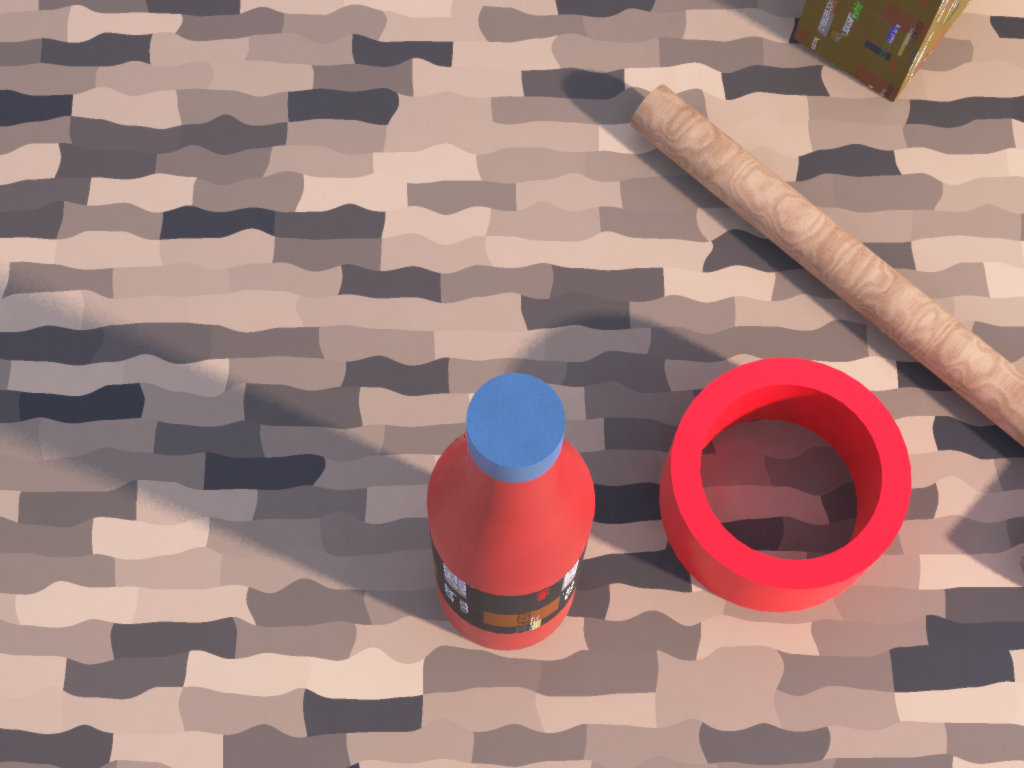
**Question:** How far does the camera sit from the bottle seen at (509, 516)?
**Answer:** I'd say 54.0 cm.

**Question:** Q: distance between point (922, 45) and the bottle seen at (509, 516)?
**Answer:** approx 34.2 cm

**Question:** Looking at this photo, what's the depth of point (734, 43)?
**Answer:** Somewhere near 80.1 cm.

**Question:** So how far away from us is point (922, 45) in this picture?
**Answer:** About 74.6 cm.

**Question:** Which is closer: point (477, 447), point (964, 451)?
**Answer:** Point (477, 447) is closest.

